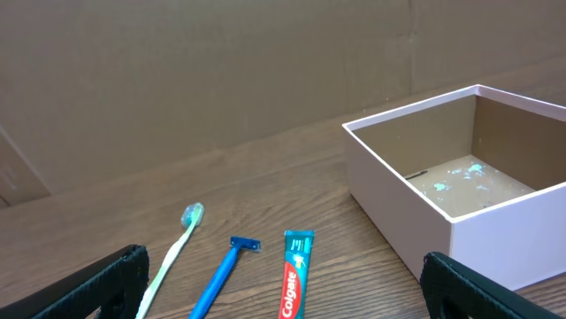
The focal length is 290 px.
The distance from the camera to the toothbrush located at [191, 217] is 41.0 cm.
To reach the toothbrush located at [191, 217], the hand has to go left.
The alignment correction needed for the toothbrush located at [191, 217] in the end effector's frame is 13.3 cm left and 18.1 cm down.
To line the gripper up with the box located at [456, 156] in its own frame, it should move 24.4 cm right and 10.0 cm down.
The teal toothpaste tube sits 24.4 cm from the gripper's fingertips.
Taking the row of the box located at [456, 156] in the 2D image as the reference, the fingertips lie below it.
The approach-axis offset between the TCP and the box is 29.5 cm.
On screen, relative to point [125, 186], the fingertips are lower.
